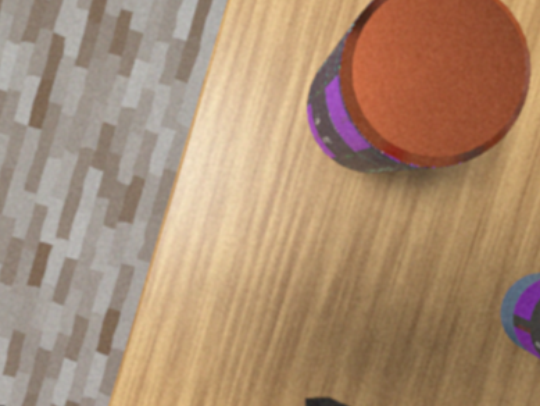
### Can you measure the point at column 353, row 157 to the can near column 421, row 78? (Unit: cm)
Around 6.4 centimetres

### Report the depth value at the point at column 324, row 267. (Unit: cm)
Around 34.0 centimetres

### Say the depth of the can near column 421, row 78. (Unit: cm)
Around 22.9 centimetres

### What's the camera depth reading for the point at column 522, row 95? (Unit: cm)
Around 23.3 centimetres

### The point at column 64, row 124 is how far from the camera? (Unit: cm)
Around 125.0 centimetres

